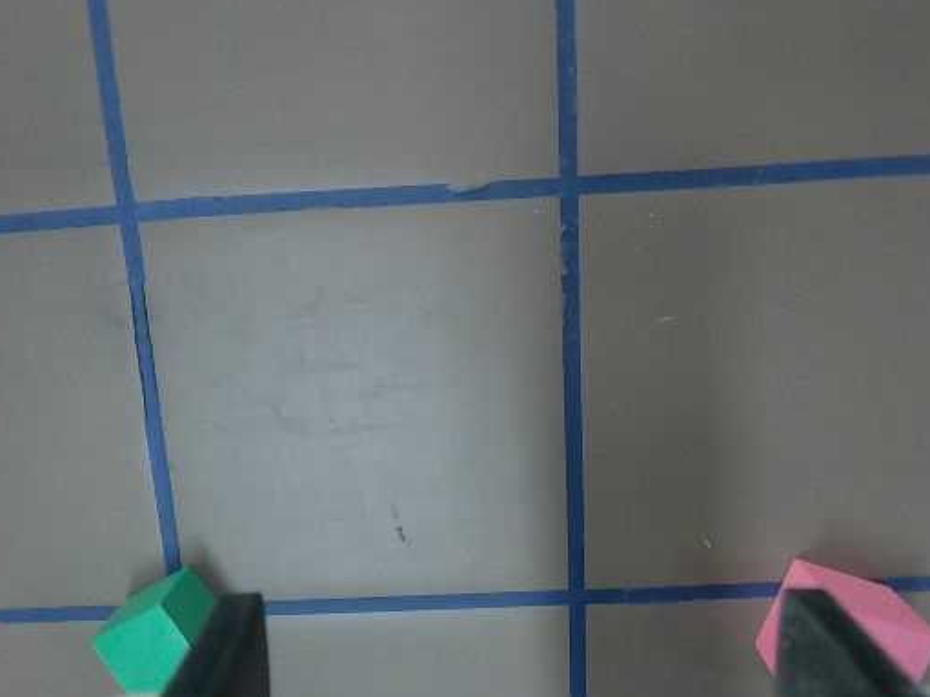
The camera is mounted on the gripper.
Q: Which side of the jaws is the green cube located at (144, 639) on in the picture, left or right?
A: left
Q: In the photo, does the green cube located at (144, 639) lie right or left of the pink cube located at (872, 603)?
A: left
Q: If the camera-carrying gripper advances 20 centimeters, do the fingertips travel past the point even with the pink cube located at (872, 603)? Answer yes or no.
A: no
